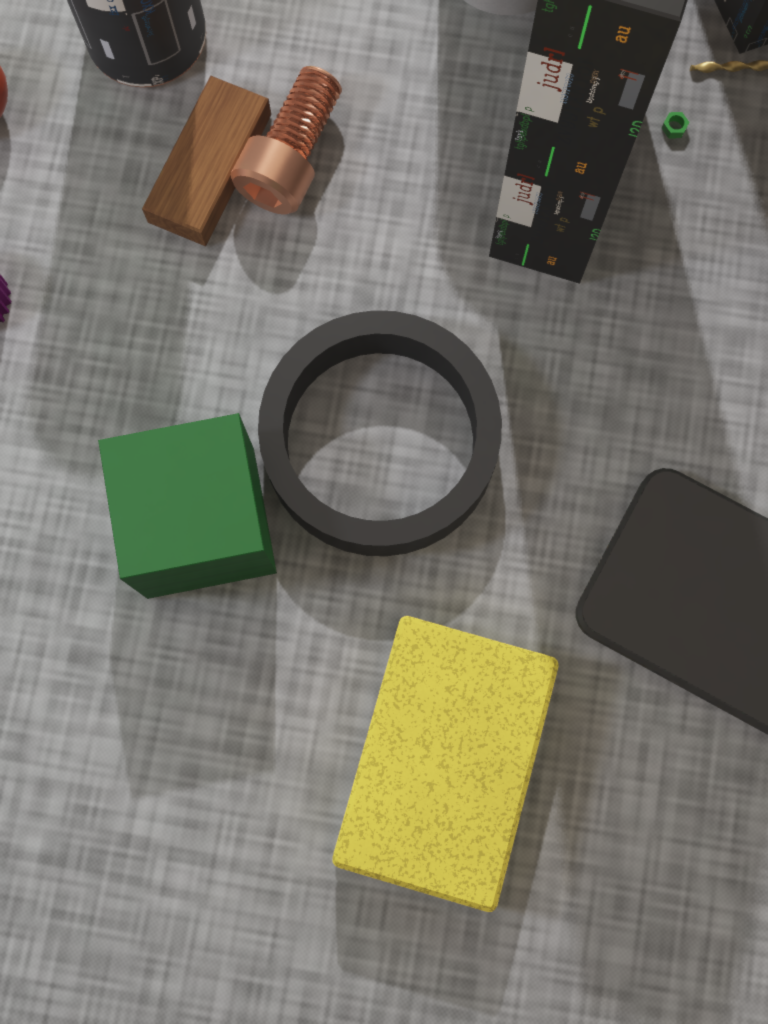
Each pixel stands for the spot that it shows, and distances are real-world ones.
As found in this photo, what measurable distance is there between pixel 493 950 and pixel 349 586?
0.149 m

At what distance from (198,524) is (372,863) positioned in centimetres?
13.8

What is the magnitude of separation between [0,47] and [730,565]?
38.4 cm

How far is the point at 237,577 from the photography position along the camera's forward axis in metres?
0.491

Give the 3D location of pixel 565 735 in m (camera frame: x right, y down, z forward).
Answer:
(0.071, 0.087, 0.486)

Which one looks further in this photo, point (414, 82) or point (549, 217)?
point (414, 82)

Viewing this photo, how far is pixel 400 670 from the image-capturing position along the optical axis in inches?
18.33

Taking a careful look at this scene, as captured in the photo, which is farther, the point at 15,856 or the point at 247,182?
the point at 247,182

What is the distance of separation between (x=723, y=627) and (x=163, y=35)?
328mm

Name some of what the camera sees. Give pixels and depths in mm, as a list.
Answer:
- sponge [446,764]: 458 mm

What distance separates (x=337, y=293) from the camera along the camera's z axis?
1.720 feet

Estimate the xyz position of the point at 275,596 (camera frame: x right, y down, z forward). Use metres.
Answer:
(-0.043, 0.034, 0.498)

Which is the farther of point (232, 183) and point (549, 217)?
point (232, 183)

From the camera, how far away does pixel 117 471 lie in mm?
455

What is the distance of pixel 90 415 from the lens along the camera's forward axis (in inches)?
20.23

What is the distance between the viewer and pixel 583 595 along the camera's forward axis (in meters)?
0.491

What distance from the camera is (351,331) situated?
496 millimetres

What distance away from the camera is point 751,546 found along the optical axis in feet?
1.617
